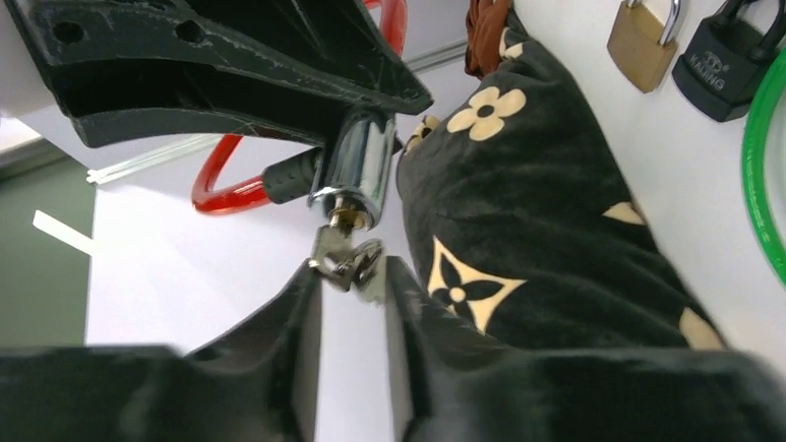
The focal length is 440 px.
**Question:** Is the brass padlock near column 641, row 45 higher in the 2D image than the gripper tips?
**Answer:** Yes.

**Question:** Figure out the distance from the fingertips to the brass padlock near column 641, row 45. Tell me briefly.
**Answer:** Looks like 35.7 cm.

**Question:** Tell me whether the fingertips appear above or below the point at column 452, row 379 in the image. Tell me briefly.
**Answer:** In the image, the fingertips are above the point at column 452, row 379.

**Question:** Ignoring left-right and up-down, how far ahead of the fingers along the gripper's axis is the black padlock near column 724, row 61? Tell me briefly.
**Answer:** 16.5 cm more.

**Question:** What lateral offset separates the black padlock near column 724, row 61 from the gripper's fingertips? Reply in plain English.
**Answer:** 23.3 cm right to line up with the black padlock near column 724, row 61.

